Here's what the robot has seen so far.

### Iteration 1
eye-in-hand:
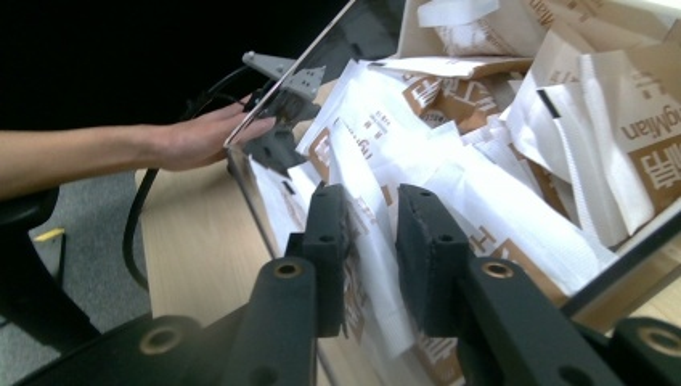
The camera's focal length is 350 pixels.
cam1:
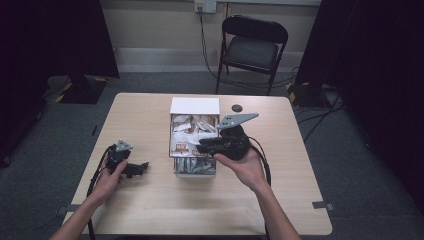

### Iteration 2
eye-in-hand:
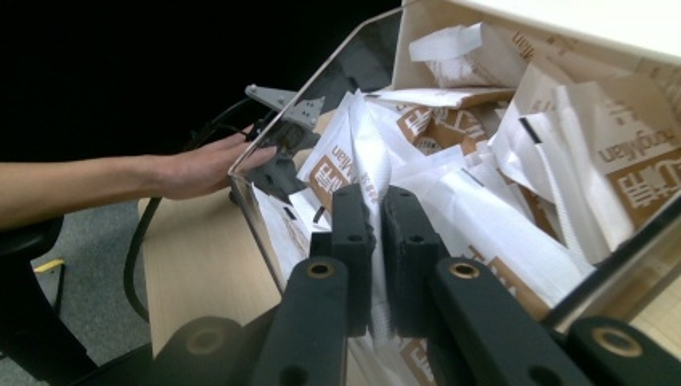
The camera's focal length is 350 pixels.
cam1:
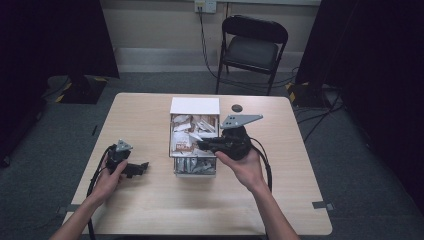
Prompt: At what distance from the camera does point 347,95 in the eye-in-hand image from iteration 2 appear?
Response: About 16.9 cm

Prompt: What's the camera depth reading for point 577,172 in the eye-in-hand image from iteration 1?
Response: About 9.7 cm

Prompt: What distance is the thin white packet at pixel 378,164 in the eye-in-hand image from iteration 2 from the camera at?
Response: About 11.6 cm

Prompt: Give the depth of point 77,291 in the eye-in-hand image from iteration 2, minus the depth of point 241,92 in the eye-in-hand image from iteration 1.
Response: 95.3 cm

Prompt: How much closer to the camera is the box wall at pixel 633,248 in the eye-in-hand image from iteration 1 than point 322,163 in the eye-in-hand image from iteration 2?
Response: 10.3 cm

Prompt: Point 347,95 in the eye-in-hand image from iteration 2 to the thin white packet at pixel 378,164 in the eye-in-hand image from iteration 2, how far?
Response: About 6.6 cm

